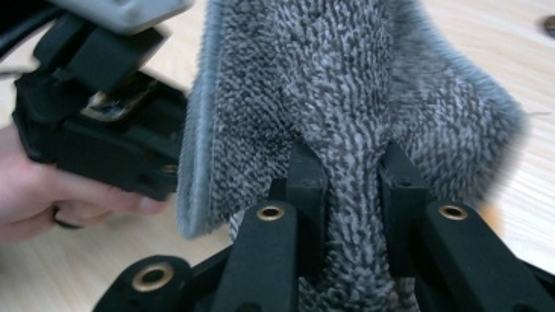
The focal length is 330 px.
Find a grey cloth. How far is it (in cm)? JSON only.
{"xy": [332, 71], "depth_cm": 8.5}
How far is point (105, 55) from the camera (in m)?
0.140
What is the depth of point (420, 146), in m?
0.099
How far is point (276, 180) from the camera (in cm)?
9.2
